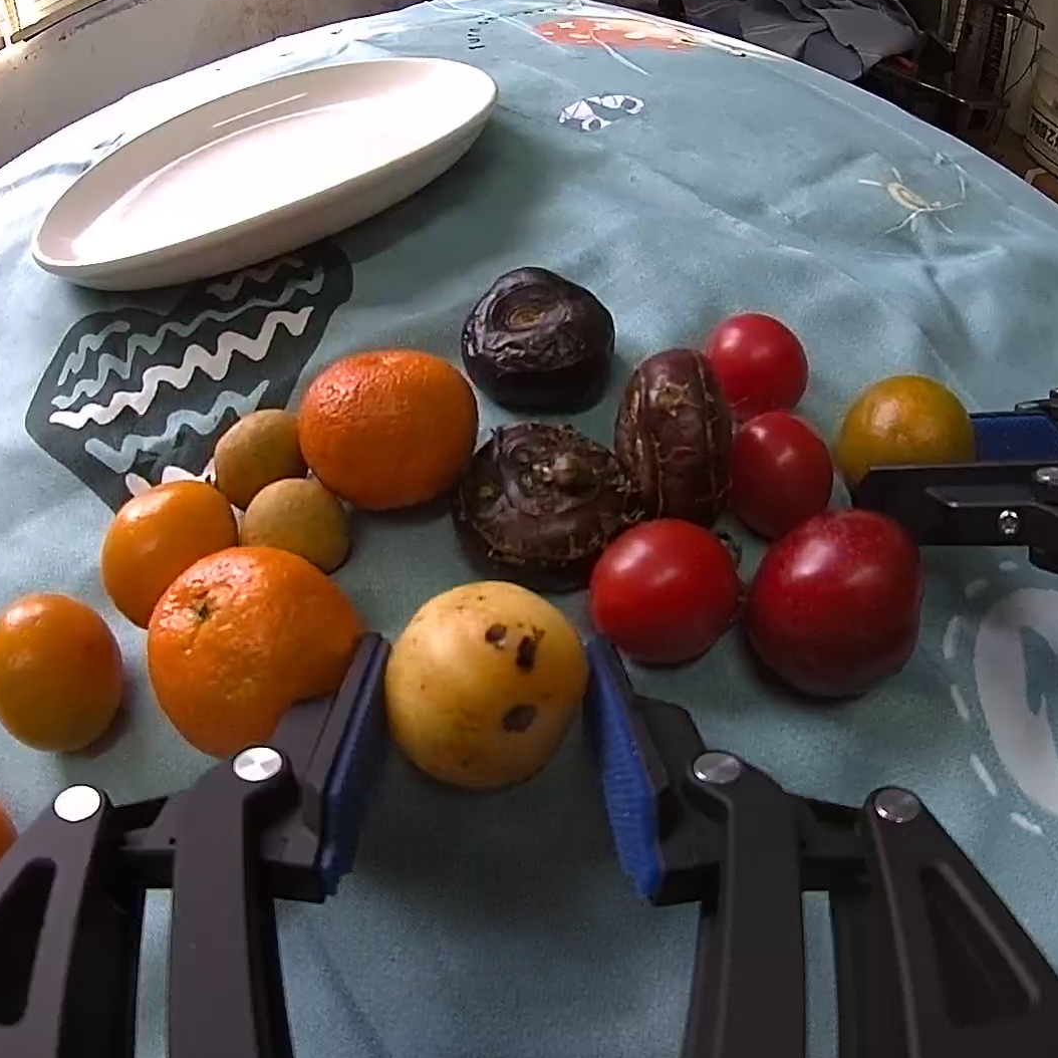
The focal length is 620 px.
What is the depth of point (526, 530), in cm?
13.2
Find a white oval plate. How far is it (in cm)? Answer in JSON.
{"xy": [273, 167], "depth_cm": 28.9}
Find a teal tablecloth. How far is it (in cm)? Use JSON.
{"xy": [737, 189], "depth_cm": 23.6}
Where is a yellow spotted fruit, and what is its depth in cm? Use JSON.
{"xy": [483, 684], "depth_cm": 9.7}
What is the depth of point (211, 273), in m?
0.214
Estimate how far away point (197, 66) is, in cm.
82.0
